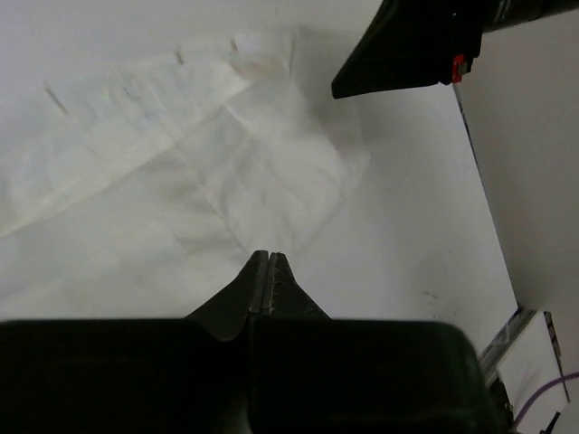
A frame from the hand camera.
Which is closer to where the photo was taken from, the surface at (128, 31) or the surface at (33, 170)? Answer: the surface at (33, 170)
What's the distance between the surface at (33, 170) and the surface at (44, 234)? Answer: approx. 44 mm
How far does the camera sit from the surface at (538, 316)? Answer: approx. 647 mm
From the camera's point of view, which is nearer: the surface at (567, 319) or the surface at (205, 183)? Answer: the surface at (205, 183)
Compute the depth of the surface at (533, 14) in camera coordinates. Answer: approx. 251 mm
Find the distance between the surface at (44, 234) and the camera. Answer: approx. 236 mm
